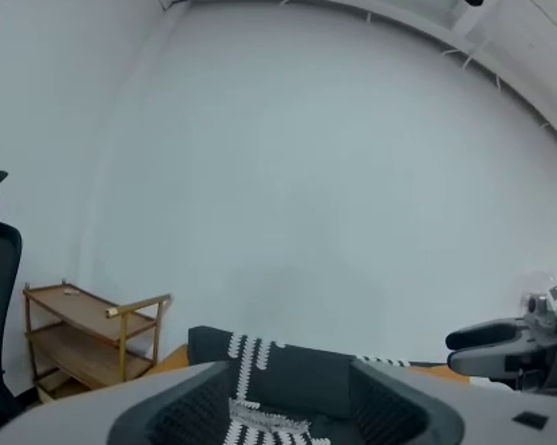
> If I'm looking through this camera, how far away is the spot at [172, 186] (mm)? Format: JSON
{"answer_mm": 923}
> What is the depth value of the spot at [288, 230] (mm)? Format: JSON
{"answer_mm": 878}
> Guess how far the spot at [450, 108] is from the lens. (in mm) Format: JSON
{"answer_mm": 952}
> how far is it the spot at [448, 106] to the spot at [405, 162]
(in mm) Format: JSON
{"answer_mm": 565}
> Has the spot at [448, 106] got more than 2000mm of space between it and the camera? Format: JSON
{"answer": false}
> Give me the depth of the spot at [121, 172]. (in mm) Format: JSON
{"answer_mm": 941}
